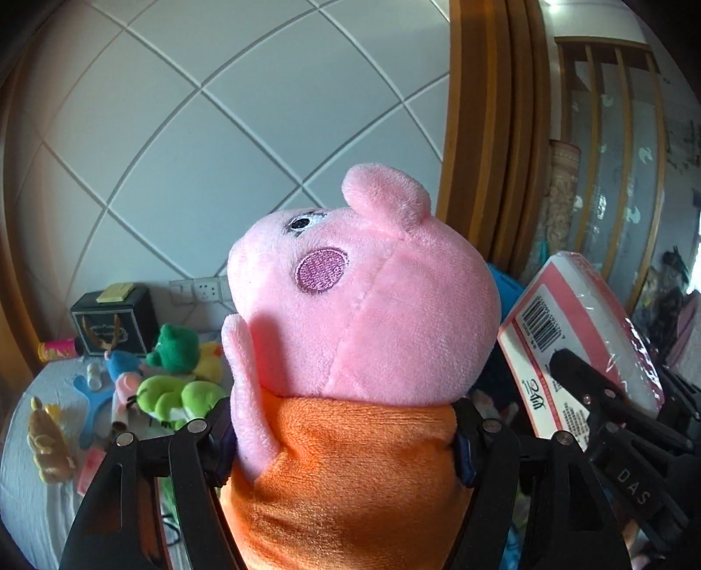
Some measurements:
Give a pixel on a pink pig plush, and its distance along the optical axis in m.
(x=363, y=307), 0.08 metres
